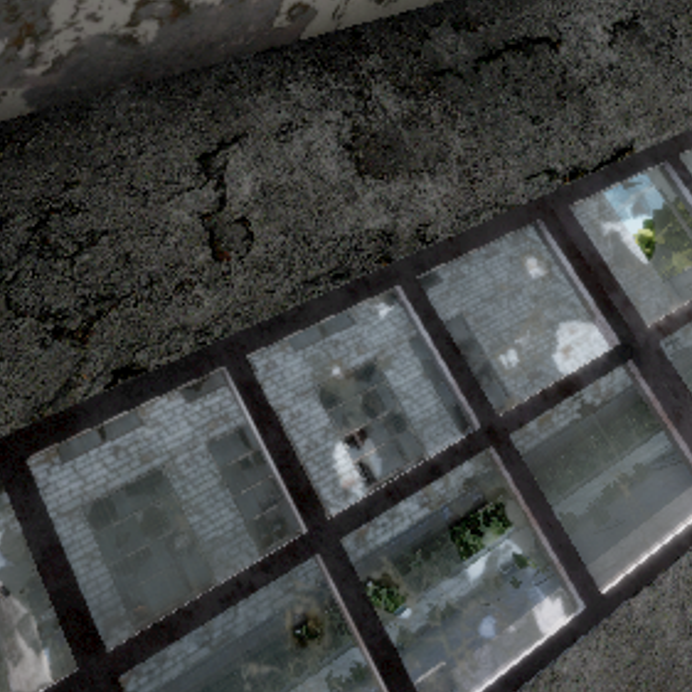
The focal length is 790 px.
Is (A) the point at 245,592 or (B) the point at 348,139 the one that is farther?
(B) the point at 348,139

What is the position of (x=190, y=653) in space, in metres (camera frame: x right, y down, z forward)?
(-4.93, 9.43, 26.33)

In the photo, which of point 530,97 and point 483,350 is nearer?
point 530,97

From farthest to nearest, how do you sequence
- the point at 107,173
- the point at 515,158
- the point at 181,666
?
1. the point at 181,666
2. the point at 515,158
3. the point at 107,173

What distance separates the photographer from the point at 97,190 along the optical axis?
15.5 feet

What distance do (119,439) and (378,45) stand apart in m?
23.7

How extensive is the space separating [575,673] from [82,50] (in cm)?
457

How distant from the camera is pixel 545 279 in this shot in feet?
115

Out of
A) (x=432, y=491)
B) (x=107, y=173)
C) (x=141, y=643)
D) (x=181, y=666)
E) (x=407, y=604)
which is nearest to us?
(x=141, y=643)

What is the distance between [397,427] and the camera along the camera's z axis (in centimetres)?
4444

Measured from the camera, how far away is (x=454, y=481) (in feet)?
101

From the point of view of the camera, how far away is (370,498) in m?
4.77

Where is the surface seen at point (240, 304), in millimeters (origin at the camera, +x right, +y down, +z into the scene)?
(-652, -284, 4809)

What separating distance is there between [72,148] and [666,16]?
540 centimetres

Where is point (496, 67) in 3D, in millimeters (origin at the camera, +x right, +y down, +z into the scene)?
(1194, -2240, 6052)

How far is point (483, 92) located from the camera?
593 cm

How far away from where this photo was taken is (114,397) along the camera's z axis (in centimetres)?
446

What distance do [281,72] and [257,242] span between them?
4.48 ft

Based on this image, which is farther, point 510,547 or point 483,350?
point 483,350

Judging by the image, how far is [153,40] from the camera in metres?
4.64

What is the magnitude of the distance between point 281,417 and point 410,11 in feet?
79.3

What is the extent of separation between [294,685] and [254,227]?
18105 millimetres

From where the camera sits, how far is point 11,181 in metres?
4.57
